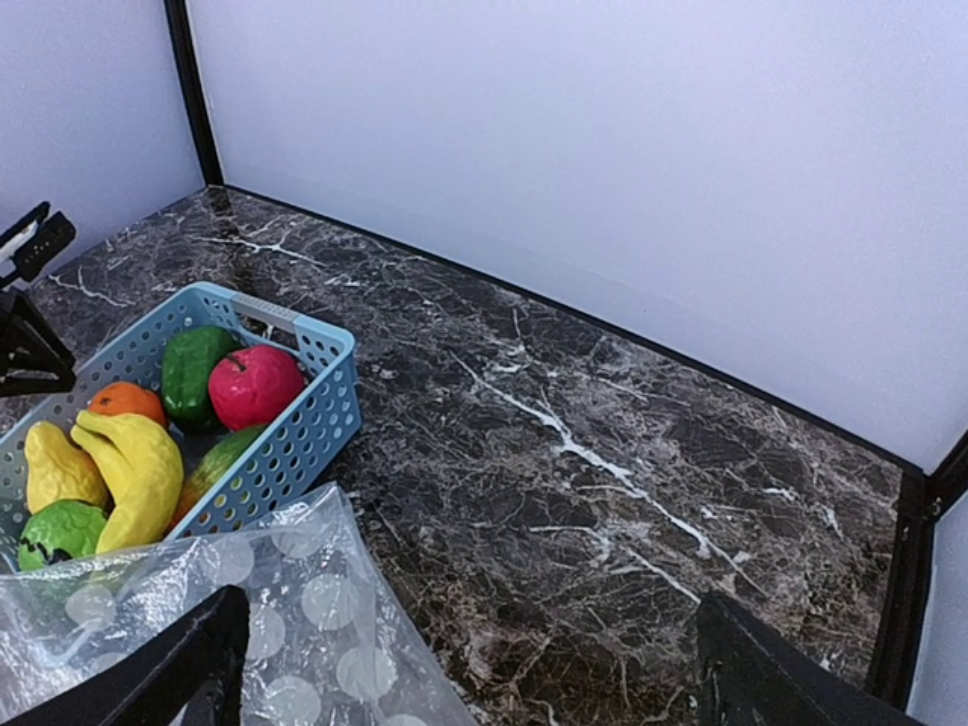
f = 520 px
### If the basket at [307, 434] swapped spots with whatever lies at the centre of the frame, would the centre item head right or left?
Left.

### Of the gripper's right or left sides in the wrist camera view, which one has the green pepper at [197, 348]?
Left.

